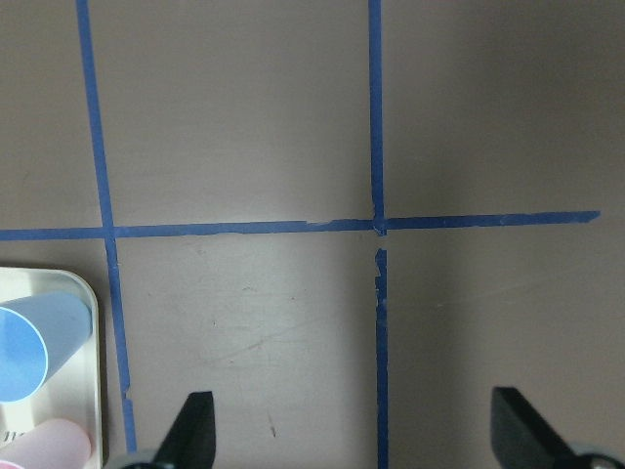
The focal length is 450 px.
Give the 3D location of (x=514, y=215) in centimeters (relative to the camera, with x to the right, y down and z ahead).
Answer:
(16.9, -1.6, 38.7)

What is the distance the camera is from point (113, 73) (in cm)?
38.4

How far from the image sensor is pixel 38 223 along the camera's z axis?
1.334ft

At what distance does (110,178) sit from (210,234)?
10.0cm

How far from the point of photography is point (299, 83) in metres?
0.378

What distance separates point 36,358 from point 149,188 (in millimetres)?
180

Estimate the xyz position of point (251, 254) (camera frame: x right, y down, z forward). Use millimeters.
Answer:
(-58, 19, 402)

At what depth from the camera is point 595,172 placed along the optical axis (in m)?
0.378

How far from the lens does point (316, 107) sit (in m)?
0.381

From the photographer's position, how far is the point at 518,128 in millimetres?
376

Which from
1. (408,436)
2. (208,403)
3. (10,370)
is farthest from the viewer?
(408,436)

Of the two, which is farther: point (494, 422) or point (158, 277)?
point (158, 277)

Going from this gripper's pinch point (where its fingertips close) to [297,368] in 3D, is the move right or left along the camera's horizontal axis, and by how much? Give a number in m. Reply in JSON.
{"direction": "left", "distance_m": 0.030}

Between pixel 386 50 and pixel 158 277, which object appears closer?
pixel 386 50

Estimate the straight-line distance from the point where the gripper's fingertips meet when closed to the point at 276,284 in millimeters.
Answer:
250

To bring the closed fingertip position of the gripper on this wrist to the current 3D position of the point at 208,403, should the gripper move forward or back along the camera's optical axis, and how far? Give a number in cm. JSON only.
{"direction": "back", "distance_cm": 2.3}

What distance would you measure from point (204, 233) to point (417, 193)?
7.46 inches

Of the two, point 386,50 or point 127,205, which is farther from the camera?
point 127,205

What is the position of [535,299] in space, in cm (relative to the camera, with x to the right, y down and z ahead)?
(19.2, 5.8, 39.7)

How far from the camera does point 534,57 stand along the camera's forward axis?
1.203 ft

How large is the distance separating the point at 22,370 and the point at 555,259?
460mm

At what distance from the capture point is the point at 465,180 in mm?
384

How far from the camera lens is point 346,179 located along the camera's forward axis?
1.275 feet

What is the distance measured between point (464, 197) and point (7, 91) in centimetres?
40.6

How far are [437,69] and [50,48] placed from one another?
12.89 inches

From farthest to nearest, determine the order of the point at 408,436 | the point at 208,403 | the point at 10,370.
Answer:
the point at 408,436 > the point at 10,370 > the point at 208,403

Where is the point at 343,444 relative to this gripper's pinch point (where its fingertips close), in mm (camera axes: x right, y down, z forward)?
(13, 140, 265)
